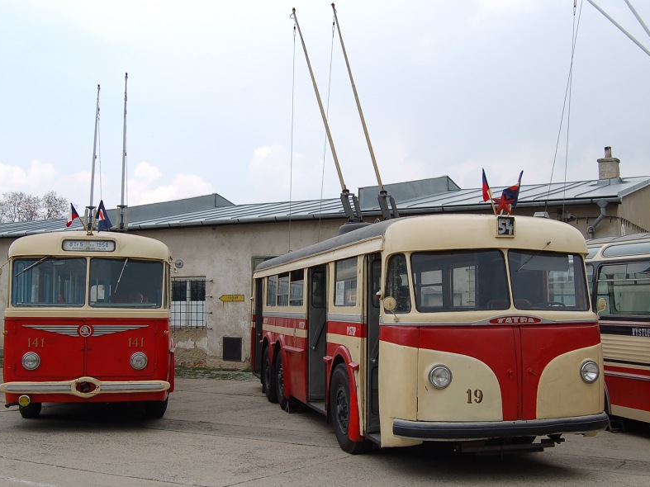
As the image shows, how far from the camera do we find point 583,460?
28.7ft

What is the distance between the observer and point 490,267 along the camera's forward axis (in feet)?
25.4

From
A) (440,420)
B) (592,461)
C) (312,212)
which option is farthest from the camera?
(312,212)

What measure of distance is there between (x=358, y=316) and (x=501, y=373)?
1.86 m

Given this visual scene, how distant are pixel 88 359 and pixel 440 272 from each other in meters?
5.29

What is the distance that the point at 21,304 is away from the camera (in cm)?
1071

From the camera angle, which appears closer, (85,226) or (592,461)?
(592,461)

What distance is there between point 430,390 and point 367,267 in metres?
1.75

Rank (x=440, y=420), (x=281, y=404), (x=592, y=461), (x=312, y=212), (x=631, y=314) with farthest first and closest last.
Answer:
(x=312, y=212), (x=281, y=404), (x=631, y=314), (x=592, y=461), (x=440, y=420)

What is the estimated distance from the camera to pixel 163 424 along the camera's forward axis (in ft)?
37.8

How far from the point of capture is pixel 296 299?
38.6 ft

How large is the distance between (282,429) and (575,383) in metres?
4.75

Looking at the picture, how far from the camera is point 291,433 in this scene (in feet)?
35.1

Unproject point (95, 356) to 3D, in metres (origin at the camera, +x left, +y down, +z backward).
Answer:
(3.04, 1.50, -10.64)

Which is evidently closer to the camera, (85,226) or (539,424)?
(539,424)

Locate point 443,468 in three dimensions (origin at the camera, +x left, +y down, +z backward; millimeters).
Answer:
(-1199, 2285, -8150)

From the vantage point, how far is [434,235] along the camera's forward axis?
7732 mm

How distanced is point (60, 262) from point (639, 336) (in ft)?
25.2

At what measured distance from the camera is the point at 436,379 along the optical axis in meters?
7.31

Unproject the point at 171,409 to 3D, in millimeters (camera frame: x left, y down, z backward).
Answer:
(2534, 2746, -13272)

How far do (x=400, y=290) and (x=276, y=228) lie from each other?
13.8 m

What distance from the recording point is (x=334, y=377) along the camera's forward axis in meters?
9.51
